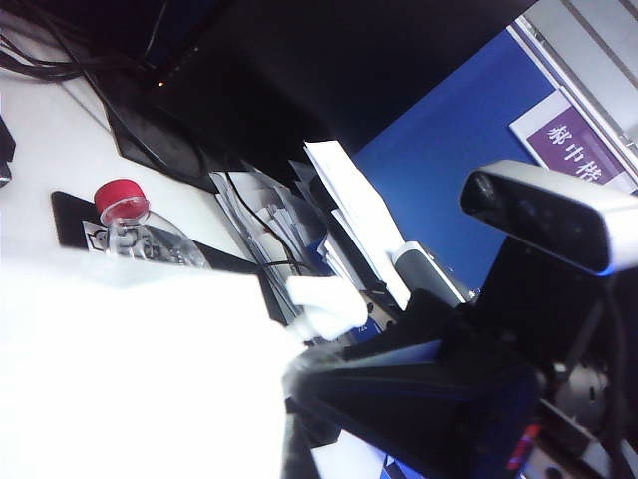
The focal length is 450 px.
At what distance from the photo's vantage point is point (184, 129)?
55.2 centimetres

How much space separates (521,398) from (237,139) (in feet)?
1.532

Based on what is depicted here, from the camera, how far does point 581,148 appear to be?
640 mm

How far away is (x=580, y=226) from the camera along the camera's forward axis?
0.157 metres

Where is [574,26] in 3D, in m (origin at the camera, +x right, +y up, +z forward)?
(0.378, 0.328, 0.693)

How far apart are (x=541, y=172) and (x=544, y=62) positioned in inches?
22.35

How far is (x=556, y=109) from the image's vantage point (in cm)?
64.8

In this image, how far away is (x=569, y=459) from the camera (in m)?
0.160

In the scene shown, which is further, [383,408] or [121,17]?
[121,17]

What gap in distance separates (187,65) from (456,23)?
13.11 inches

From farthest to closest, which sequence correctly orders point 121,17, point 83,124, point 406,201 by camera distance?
1. point 406,201
2. point 121,17
3. point 83,124

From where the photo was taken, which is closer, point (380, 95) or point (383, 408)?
point (383, 408)

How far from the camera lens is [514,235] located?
18.3cm

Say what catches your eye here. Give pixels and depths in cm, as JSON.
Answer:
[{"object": "blue partition", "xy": [469, 149], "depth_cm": 68.6}]

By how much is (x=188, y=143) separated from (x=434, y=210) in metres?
0.378

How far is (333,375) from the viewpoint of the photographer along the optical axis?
0.154 metres

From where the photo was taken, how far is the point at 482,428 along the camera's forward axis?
0.563 feet

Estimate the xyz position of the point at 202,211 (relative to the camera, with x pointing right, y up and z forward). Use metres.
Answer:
(-0.135, 0.032, 0.489)
